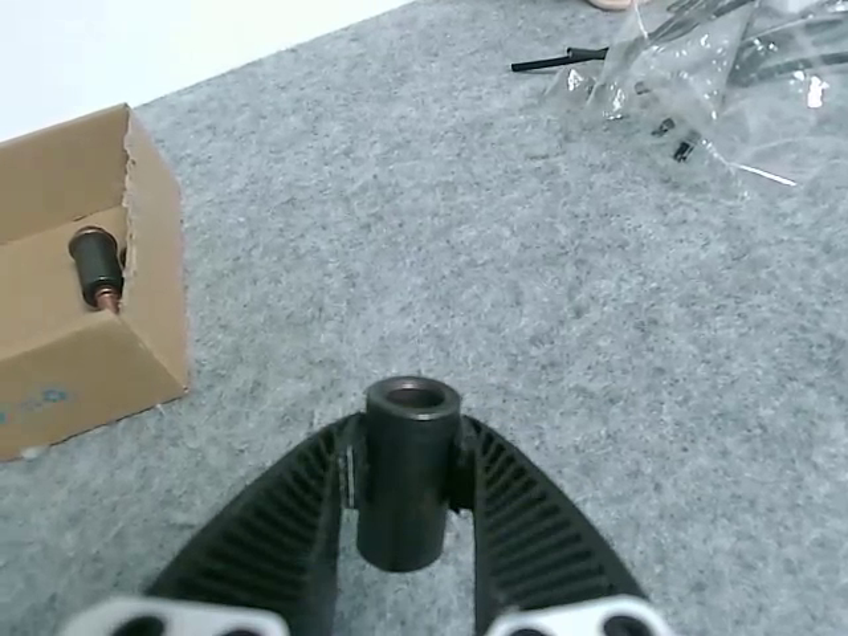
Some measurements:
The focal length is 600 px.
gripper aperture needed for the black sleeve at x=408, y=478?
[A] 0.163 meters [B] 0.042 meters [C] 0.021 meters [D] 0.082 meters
[C]
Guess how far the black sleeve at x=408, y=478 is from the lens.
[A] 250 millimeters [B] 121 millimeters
[B]
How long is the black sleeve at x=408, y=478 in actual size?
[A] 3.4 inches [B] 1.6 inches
[B]
